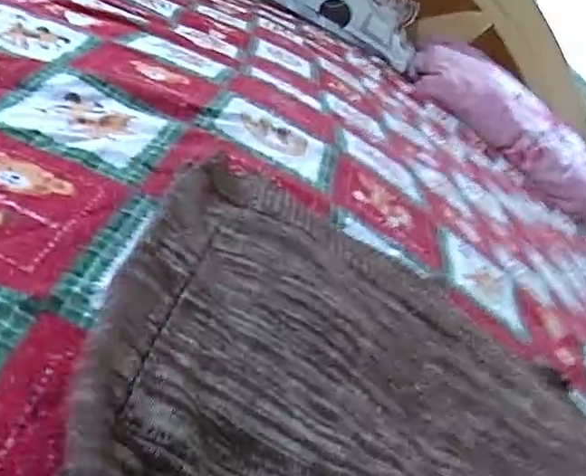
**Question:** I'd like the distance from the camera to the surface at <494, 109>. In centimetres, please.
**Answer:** It's roughly 131.7 centimetres from the lens.

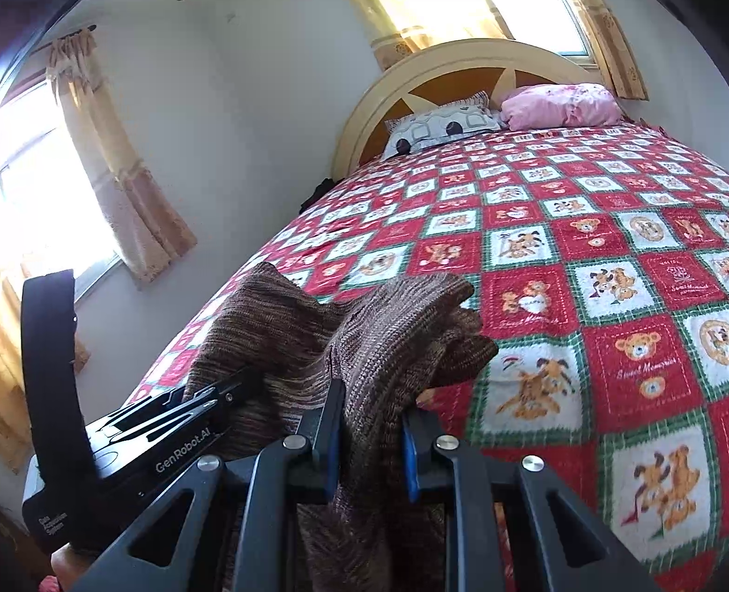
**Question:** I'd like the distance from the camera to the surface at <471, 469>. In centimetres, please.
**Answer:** It's roughly 5.9 centimetres from the lens.

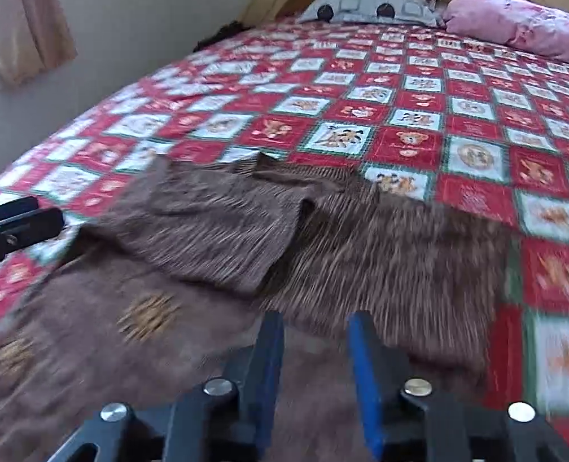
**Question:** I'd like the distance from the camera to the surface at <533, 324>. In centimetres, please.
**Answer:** It's roughly 20.4 centimetres from the lens.

